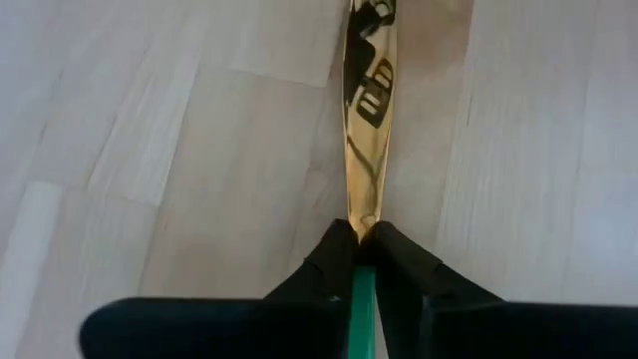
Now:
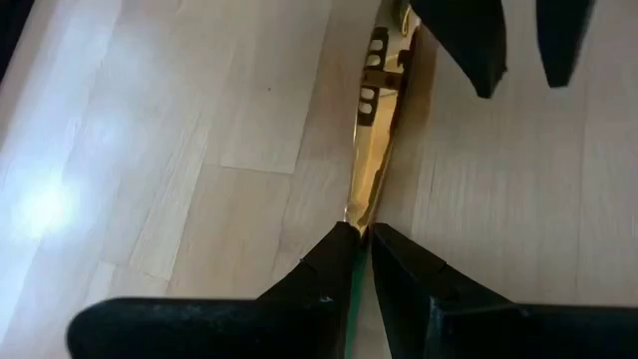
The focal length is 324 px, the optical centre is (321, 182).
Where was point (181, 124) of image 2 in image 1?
out of view
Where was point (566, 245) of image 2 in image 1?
[603, 133]
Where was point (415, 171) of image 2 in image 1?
[464, 43]
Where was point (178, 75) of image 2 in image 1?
out of view
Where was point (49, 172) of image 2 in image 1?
out of view
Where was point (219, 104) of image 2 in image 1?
out of view
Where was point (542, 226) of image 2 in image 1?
[585, 113]
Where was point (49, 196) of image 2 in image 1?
out of view
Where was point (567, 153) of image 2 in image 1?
[614, 40]
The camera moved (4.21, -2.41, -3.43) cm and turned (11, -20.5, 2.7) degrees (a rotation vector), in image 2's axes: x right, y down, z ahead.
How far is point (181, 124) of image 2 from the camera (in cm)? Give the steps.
Match in image 1: out of view, so can't triangulate
Estimated depth ≈ 16.3 cm
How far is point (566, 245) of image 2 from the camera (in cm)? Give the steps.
Match in image 1: (603, 133)
Lens distortion: small
Corrected for the turn = (603, 133) rotated by (-11, 20.5, -2.7) degrees = (902, 162)
Disparity in x = 902 - 566 = 336 px
Pixels from centre = 902 - 321 = 581 px
Depth = (focal length × move right - pixels from centre × move ahead) / disparity = (324 × 4.21 - 581 × (-3.43)) / 336 = (1364.04 - (-1992.83)) / 336 = 3356.87 / 336 = 10.0 cm
